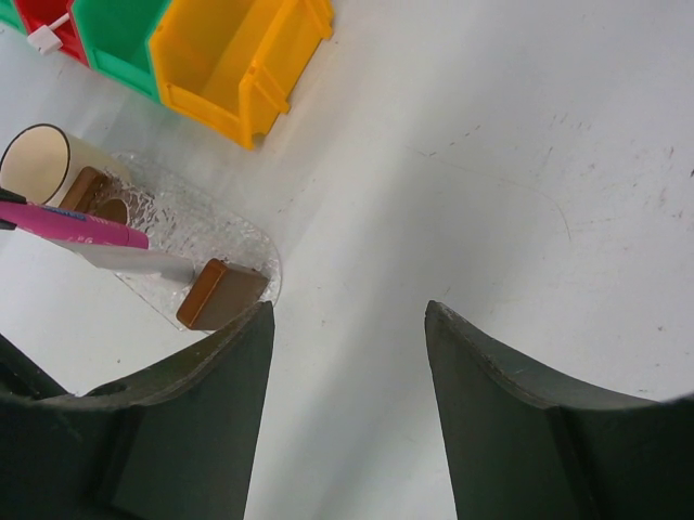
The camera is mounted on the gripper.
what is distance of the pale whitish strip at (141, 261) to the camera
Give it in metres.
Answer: 0.302 m or so.
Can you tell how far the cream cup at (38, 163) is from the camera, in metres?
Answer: Somewhere near 0.427 m.
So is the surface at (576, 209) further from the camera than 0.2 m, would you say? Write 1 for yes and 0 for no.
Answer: 1
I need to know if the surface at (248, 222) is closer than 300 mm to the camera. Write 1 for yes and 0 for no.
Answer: 0
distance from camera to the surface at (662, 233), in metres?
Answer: Around 0.324 m.
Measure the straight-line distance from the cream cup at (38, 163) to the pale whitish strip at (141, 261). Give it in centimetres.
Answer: The distance is about 23.3 cm.
